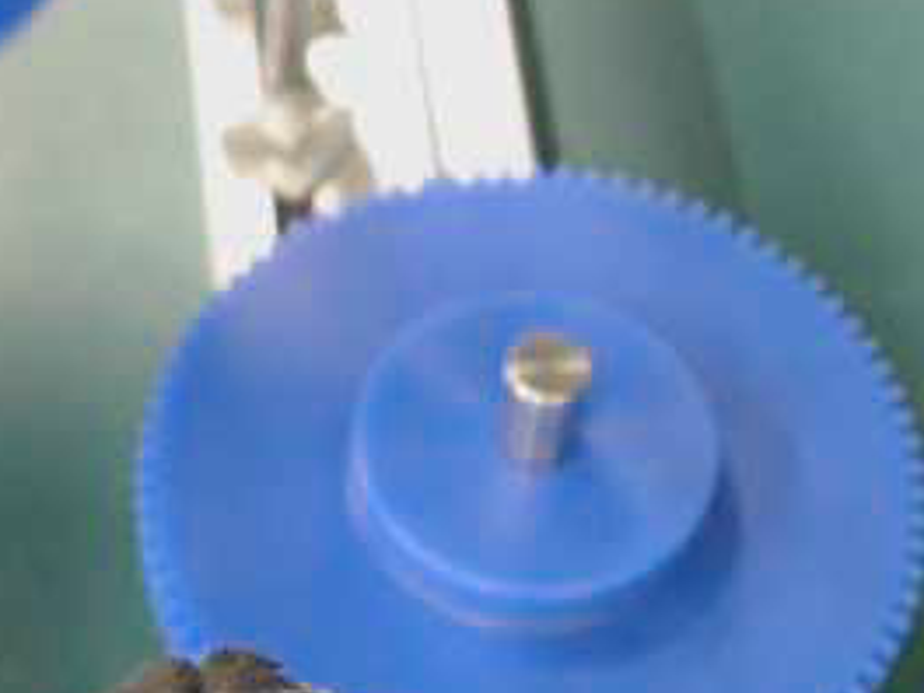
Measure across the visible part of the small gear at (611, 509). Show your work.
True size: about 11.5 cm
Edge pixels: (202, 317), (901, 646)
Apparent size = sqrt((901 - 202)^2 + (646 - 317)^2) = 773 px
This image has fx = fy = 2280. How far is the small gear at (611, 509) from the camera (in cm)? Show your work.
Depth = focal length * true size / apparent size = 2280 * 11.5 / 773 = 33.9 cm
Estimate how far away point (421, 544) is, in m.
0.323
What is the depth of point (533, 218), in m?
0.359
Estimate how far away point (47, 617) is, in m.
0.385
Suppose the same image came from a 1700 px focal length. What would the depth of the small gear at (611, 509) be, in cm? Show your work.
Depth = focal length * true size / apparent size = 1700 * 11.5 / 773 = 25.3 cm
